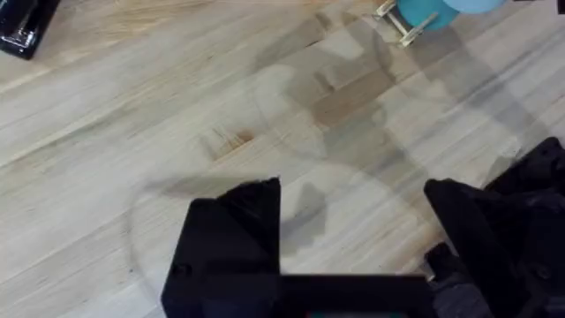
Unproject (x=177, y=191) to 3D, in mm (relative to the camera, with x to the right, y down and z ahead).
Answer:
(-153, 43, 478)

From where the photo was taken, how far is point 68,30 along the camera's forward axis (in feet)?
1.552

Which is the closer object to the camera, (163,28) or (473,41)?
(163,28)

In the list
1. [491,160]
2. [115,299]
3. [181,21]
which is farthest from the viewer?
[491,160]

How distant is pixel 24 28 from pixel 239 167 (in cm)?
35.4

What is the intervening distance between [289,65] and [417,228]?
35.2 cm

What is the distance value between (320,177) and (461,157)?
0.900 ft

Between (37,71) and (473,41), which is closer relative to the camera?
(37,71)

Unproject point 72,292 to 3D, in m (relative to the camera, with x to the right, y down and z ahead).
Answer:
(-0.280, 0.176, 0.435)

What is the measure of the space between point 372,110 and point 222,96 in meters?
0.258

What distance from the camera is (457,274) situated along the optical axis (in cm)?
50.9

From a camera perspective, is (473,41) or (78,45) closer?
(78,45)

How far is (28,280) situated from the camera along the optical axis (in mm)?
426

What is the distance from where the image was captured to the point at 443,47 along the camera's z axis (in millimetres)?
607

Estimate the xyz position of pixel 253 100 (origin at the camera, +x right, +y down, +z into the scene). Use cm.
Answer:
(-4.2, -10.0, 51.9)

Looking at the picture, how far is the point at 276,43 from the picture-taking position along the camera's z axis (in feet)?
1.766

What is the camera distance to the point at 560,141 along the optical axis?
2.093 ft

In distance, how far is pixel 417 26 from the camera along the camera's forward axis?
569 mm

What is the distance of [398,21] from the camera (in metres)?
0.581

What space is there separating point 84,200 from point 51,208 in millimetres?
42

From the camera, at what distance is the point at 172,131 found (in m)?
0.487

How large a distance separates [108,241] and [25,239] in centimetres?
10.3

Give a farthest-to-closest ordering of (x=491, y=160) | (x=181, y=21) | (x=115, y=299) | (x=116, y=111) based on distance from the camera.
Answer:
(x=491, y=160)
(x=181, y=21)
(x=116, y=111)
(x=115, y=299)
